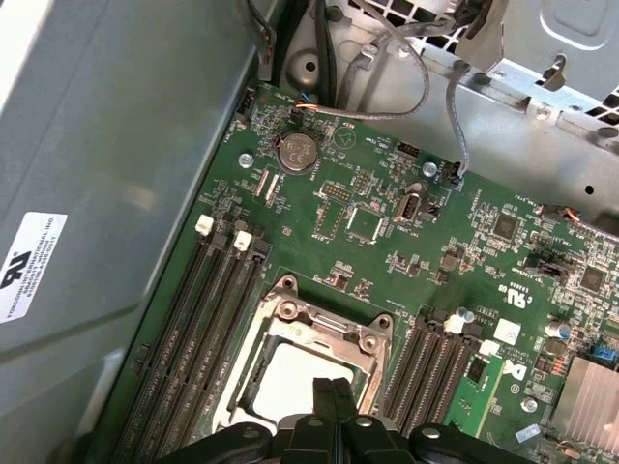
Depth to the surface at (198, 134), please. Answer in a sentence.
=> It's 0.178 m away.
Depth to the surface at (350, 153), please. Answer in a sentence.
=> It's 0.210 m away.
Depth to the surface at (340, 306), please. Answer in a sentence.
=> It's 0.206 m away.
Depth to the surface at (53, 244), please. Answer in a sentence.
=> It's 0.102 m away.
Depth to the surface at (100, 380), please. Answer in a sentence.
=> It's 0.192 m away.
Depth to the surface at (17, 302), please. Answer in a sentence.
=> It's 0.097 m away.
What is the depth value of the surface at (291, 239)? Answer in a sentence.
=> The surface at (291, 239) sits about 0.206 m away.
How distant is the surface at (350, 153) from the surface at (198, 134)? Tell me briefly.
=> Around 0.081 m.
